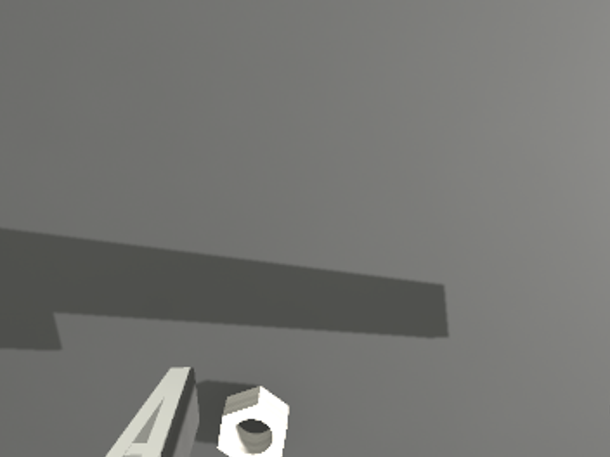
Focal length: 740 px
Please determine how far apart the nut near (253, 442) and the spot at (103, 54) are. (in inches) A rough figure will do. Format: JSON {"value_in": 4}
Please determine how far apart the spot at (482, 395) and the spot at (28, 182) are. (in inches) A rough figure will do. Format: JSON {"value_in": 5}
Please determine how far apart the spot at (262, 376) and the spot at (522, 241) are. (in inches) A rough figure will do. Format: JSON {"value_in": 3}
